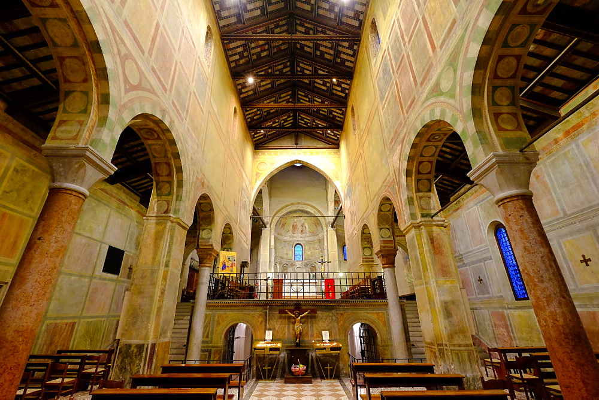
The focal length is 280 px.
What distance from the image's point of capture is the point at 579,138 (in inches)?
251

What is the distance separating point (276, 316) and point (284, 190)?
16.0m

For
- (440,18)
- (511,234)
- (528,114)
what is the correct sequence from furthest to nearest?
(528,114) → (440,18) → (511,234)

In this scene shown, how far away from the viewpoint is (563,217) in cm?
674

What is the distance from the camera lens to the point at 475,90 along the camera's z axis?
4613 mm

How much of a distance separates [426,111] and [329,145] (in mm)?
13294

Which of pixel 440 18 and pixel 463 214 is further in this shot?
pixel 463 214

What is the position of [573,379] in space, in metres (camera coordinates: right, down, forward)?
(3.01, 1.97, 3.09)

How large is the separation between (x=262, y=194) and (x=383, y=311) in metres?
15.5

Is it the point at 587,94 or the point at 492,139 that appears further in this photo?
the point at 587,94

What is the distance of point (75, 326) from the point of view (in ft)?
28.2

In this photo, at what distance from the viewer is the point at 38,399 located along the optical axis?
5141 millimetres

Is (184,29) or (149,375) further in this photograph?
(184,29)

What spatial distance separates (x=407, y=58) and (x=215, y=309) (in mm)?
10735

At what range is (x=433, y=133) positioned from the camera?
6762 mm

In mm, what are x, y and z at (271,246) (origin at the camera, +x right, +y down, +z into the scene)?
(-2469, 4028, 24406)

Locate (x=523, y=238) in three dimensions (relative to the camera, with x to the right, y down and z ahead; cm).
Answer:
(297, 51, 372)

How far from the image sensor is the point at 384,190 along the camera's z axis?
9359 mm

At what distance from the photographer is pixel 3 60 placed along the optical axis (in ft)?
19.2

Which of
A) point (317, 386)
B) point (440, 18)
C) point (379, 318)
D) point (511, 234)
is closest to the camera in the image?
point (511, 234)

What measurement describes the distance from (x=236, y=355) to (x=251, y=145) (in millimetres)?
12546

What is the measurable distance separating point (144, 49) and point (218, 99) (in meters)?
5.82

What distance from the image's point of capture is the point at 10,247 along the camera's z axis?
21.2ft
